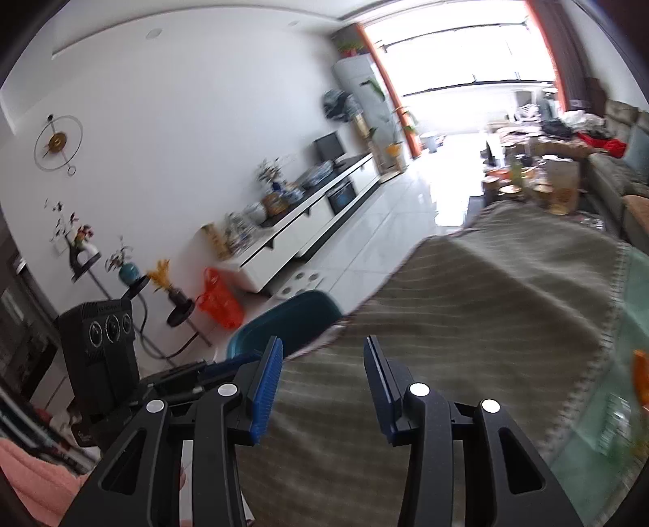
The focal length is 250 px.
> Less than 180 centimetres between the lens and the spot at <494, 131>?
no
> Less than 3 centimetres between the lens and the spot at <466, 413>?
no
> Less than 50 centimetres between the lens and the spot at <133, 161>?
no
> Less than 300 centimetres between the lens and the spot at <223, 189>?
yes
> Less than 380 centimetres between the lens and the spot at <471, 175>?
yes
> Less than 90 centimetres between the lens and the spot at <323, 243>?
no
